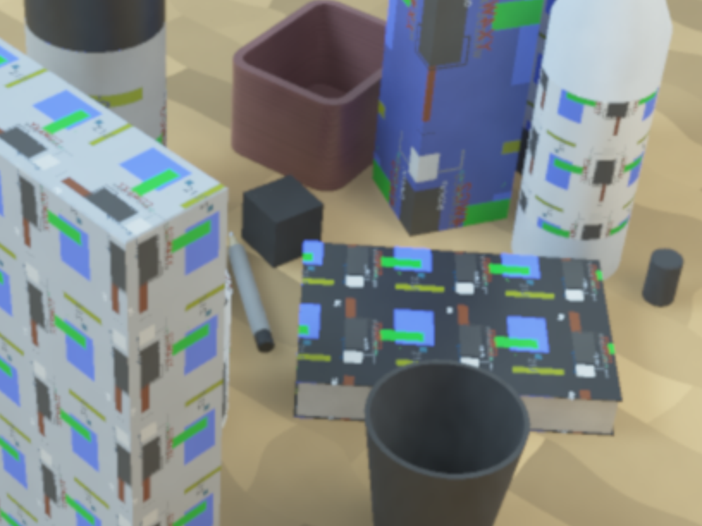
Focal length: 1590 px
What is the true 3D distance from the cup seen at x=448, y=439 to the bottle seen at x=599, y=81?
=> 24.7 cm.
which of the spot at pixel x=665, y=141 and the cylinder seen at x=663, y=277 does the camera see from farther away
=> The spot at pixel x=665, y=141.
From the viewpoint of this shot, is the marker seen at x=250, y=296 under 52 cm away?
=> Nope.
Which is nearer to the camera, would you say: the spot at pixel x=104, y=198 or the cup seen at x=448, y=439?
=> The spot at pixel x=104, y=198.
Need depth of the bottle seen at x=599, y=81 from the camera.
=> 97.6 cm.
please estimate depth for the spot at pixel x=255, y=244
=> 108.1 cm.
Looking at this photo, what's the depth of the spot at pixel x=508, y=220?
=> 113.0 cm.
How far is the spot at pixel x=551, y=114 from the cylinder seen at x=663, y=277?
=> 13.7 cm.
